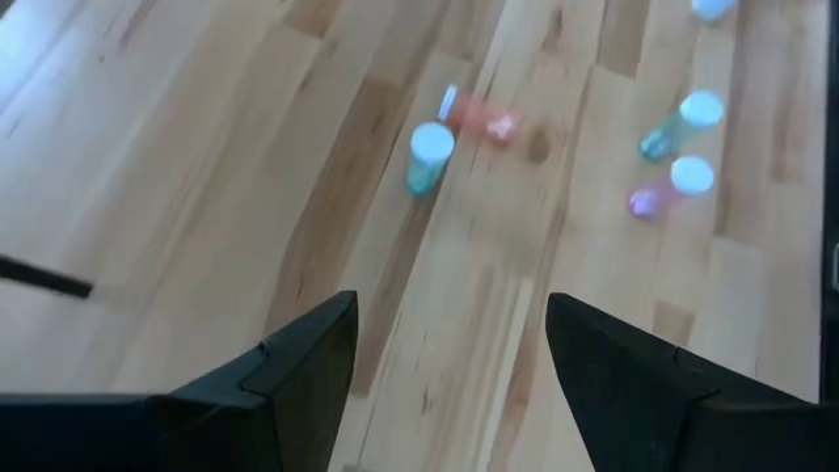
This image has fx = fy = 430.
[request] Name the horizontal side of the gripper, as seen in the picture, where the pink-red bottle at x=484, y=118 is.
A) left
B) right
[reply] B
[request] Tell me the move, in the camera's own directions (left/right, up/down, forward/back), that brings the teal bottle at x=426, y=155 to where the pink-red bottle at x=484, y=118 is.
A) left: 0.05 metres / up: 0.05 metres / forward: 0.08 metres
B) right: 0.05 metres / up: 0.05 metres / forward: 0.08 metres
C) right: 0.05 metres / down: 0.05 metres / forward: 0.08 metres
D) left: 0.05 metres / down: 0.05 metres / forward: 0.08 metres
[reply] B
